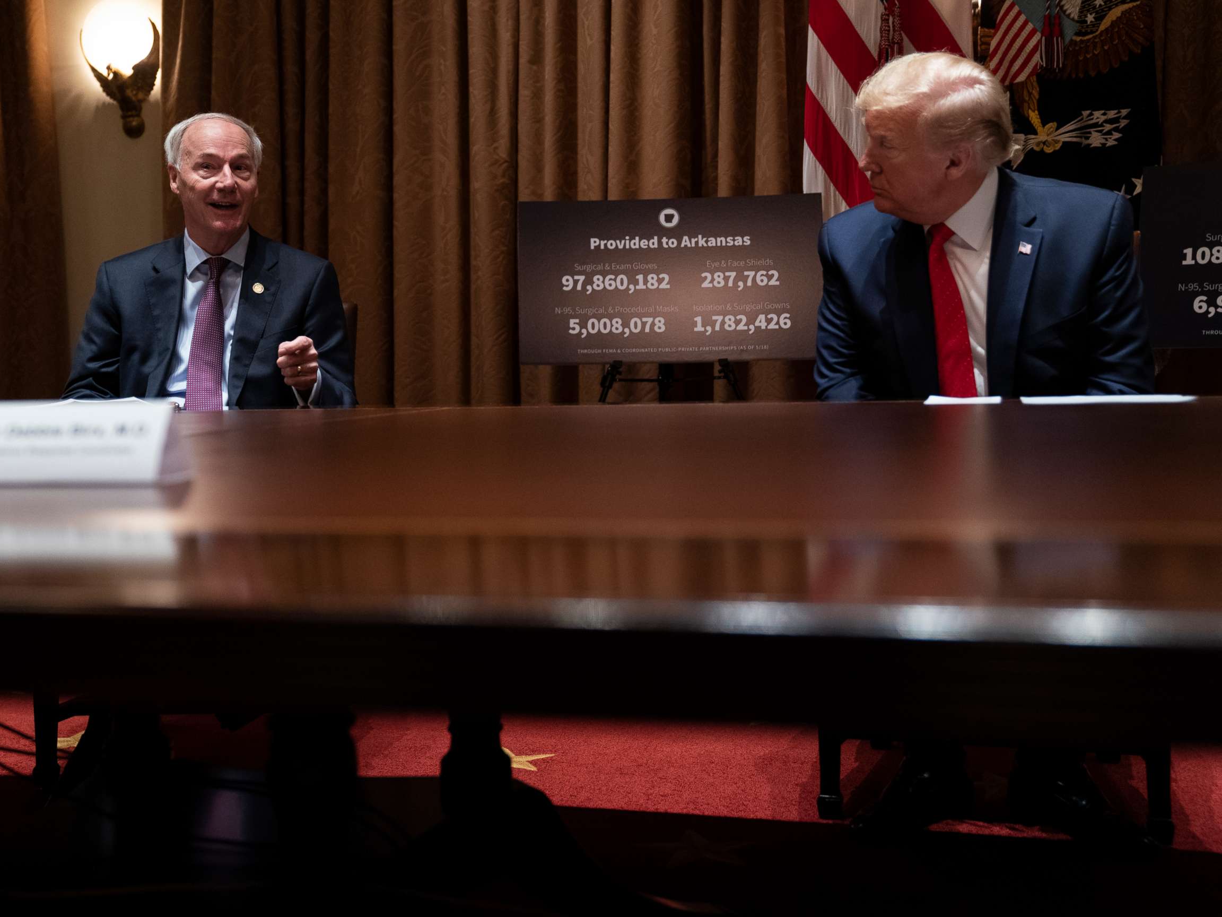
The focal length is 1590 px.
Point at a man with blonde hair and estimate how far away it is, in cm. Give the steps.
Pixel: (975, 327)
Endpoints: (958, 58), (1024, 817)
Span in the image = √((1024 - 958)² + (817 - 58)²) = 762 px
Real span ≈ 132.8 cm
Depth = focal length × real span / span in the image = 1590 × 132.8 / 762 = 277.1 cm
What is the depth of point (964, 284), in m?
2.829
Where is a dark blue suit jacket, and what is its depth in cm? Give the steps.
Pixel: (1028, 299)
Endpoints: (817, 318), (1138, 287)
Span in the image = √((1138 - 817)² + (318 - 287)²) = 322 px
Real span ≈ 55.6 cm
Depth = focal length × real span / span in the image = 1590 × 55.6 / 322 = 274.5 cm
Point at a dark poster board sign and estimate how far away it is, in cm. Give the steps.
Pixel: (668, 279)
Endpoints: (520, 285), (819, 274)
Span in the image = √((819 - 520)² + (285 - 274)²) = 299 px
Real span ≈ 65.9 cm
Depth = focal length × real span / span in the image = 1590 × 65.9 / 299 = 350.4 cm
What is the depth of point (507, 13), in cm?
426.9
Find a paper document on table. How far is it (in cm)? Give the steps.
Pixel: (1109, 399)
Endpoints: (1021, 399), (1197, 399)
Span in the image = 1197 - 1021 = 176 px
Real span ≈ 22.5 cm
Depth = focal length × real span / span in the image = 1590 × 22.5 / 176 = 203.3 cm
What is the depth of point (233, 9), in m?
4.532
